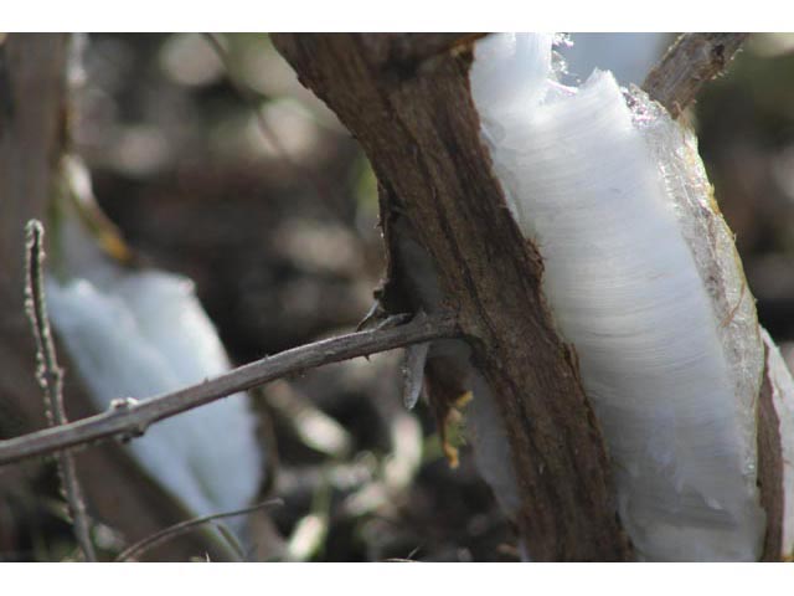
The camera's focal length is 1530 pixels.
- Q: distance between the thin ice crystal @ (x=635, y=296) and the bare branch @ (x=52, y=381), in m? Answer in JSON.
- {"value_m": 0.085}
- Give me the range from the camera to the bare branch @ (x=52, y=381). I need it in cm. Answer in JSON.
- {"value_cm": 22.0}
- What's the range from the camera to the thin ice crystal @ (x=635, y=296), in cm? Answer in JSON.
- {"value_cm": 19.8}
